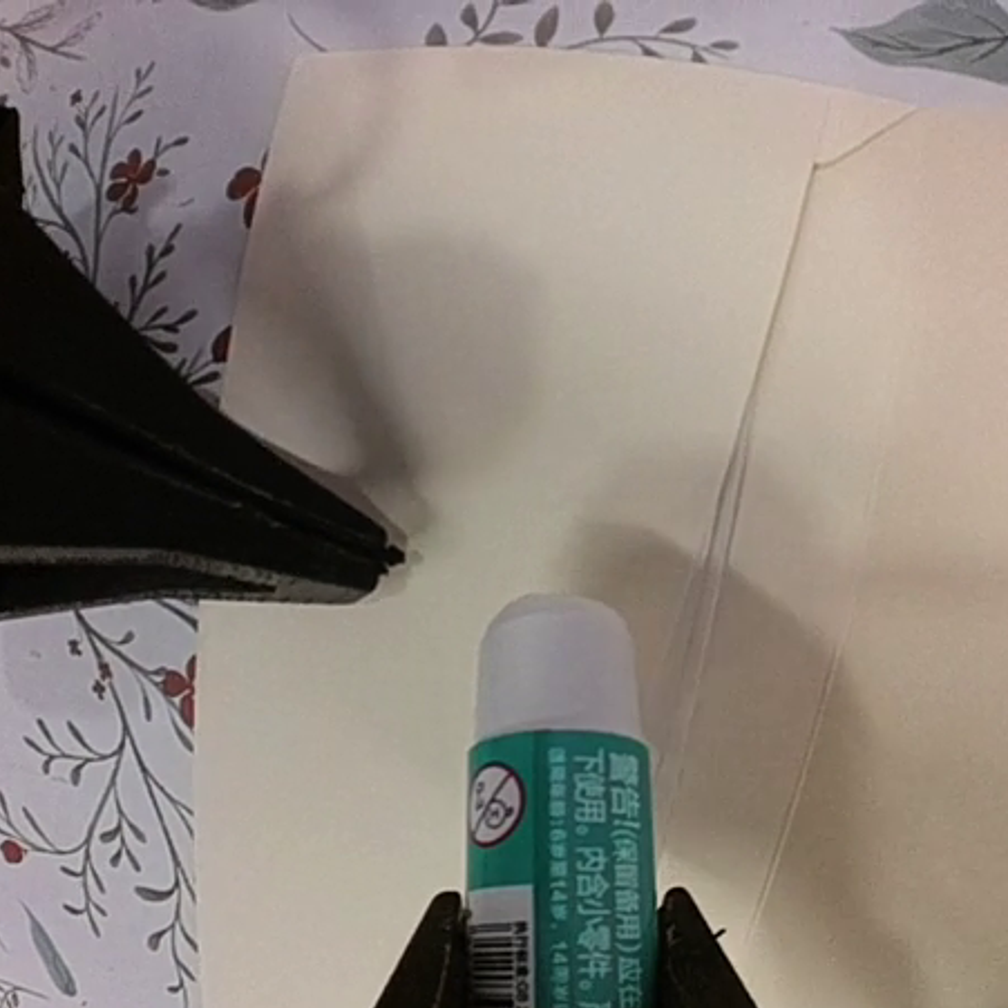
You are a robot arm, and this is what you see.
To fit around the small white cap located at (557, 653), the fingers should spread 2.0 cm.
Looking at the cream envelope located at (716, 352) and the glue stick located at (562, 899), what sits nearer the lens is the glue stick.
The camera depth at the small white cap located at (557, 653) is 9.5 cm.
